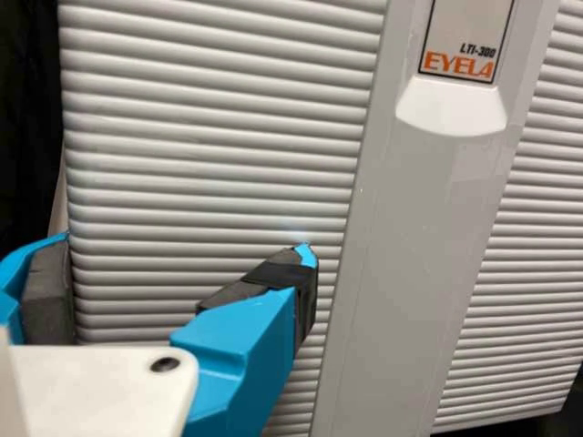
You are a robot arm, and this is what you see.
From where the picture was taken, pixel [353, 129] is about 179 millimetres away.
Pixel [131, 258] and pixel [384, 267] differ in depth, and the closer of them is pixel [131, 258].
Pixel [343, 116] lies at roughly 176 millimetres from the camera.
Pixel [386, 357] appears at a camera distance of 228 millimetres.
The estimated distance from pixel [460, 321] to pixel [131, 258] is 178 millimetres.
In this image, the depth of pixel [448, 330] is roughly 232 millimetres.
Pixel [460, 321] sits 232 millimetres from the camera.
